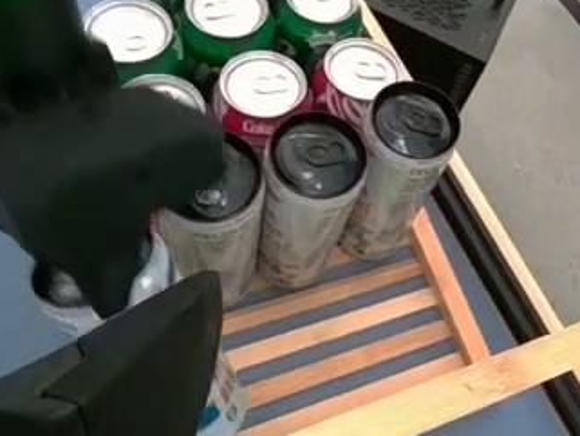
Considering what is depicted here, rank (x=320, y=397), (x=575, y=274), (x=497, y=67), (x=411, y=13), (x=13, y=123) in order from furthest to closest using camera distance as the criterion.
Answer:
(x=497, y=67) → (x=575, y=274) → (x=411, y=13) → (x=320, y=397) → (x=13, y=123)

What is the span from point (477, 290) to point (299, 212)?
211 millimetres

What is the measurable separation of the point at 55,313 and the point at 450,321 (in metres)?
0.28

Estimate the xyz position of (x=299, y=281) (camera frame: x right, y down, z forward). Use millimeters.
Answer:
(8, 45, 426)

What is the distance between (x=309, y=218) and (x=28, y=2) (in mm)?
174

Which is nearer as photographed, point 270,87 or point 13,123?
point 13,123

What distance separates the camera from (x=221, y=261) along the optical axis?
1.132 ft

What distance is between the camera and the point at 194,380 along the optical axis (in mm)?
96

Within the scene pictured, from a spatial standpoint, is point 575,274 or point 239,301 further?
point 575,274

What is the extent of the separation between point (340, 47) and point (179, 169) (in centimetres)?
24.8

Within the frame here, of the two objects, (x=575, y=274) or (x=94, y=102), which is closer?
(x=94, y=102)

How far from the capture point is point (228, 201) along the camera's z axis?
30.4cm

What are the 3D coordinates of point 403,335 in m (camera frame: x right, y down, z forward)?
(0.086, 0.088, 0.436)

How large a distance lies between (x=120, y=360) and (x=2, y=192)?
0.11m

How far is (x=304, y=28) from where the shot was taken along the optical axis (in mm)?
406

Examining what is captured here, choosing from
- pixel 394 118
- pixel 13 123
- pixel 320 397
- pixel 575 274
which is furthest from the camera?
pixel 575 274

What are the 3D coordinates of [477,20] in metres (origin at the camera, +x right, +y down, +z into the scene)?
(0.323, -0.339, 0.964)

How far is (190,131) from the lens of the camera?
177 millimetres

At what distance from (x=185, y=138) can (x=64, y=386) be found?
4.50 inches

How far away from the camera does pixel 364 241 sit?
42.6cm

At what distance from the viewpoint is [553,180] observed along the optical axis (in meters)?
1.50

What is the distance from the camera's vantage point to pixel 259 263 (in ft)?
1.35

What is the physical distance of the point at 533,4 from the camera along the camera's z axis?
1807 mm
